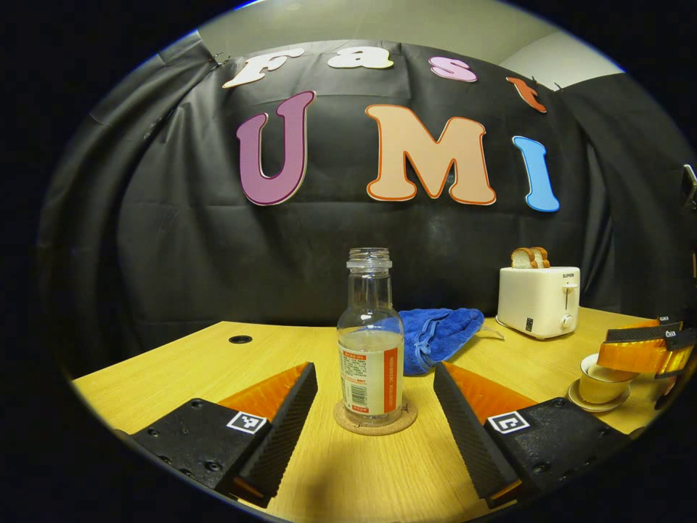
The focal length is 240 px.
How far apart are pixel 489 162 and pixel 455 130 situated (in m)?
0.13

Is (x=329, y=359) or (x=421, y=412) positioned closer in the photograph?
(x=421, y=412)

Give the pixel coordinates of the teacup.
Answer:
(599, 386)

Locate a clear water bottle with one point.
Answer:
(370,347)

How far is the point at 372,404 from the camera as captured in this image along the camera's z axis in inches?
6.78

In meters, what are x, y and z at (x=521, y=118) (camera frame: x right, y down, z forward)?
(0.554, -0.562, 0.467)

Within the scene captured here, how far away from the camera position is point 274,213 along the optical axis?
51.1 centimetres

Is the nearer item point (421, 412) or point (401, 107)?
point (421, 412)

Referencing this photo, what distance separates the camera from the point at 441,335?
0.36 meters

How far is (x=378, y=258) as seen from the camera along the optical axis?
7.12 inches

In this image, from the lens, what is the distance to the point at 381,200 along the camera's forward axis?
0.49m

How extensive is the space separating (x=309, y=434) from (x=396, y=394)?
0.335 ft

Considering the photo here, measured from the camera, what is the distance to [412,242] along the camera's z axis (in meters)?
0.50

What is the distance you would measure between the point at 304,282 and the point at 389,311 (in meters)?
0.37

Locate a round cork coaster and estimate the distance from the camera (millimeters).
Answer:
(377, 424), 174 millimeters

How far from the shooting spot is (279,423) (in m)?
0.07

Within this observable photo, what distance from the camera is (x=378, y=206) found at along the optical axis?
1.622 ft

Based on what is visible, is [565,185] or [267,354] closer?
[267,354]

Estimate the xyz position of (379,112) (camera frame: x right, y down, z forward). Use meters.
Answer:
(0.063, -0.427, 0.469)

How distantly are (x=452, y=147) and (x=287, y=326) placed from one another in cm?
65.6
